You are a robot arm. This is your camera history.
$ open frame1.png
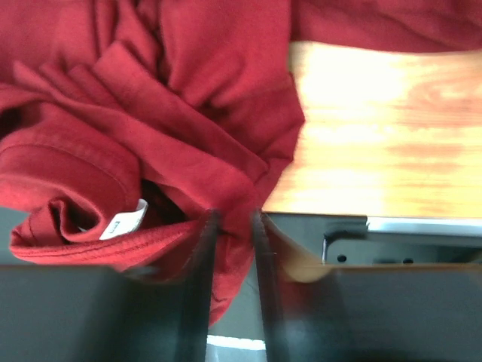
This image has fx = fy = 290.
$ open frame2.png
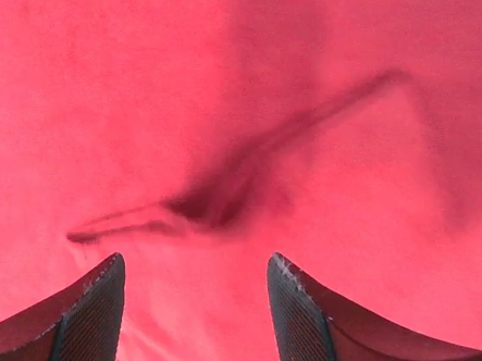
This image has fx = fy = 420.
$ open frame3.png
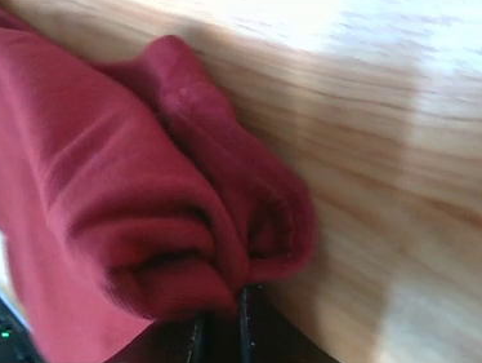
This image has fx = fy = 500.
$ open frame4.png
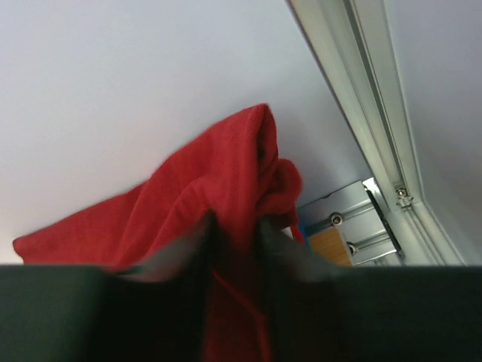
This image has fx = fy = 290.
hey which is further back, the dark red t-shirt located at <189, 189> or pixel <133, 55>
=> The dark red t-shirt located at <189, 189>.
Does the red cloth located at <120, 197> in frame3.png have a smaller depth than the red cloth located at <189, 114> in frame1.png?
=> Yes.
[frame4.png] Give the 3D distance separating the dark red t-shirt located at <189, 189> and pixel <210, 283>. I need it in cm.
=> About 5.4 cm.
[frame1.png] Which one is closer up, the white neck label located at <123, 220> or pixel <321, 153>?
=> The white neck label located at <123, 220>.
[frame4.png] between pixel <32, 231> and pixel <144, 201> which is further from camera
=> Pixel <32, 231>.
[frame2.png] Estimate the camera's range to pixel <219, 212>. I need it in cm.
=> About 20.1 cm.
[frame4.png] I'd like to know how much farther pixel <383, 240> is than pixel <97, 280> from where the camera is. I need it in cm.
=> About 20.1 cm.
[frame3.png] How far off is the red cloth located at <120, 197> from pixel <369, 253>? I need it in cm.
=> About 6.4 cm.
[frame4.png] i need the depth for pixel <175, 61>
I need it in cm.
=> About 13.4 cm.
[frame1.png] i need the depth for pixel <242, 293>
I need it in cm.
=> About 22.3 cm.
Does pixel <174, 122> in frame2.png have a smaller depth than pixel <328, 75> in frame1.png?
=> No.
